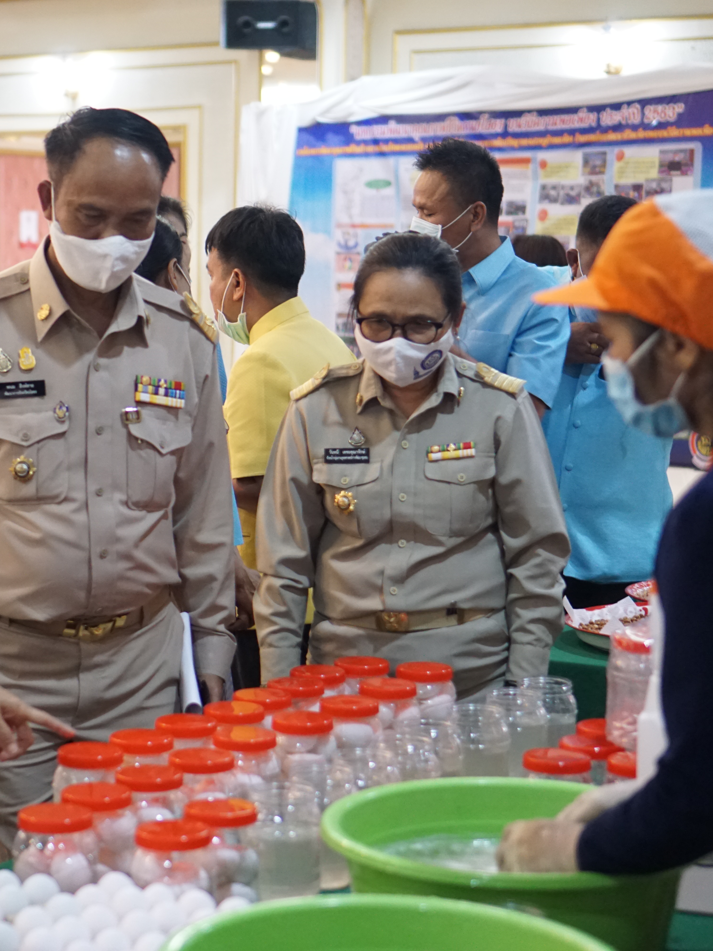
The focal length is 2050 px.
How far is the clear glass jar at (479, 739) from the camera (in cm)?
306.8
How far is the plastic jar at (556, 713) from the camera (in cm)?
327.4
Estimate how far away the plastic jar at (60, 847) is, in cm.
244.8
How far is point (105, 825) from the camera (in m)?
2.54
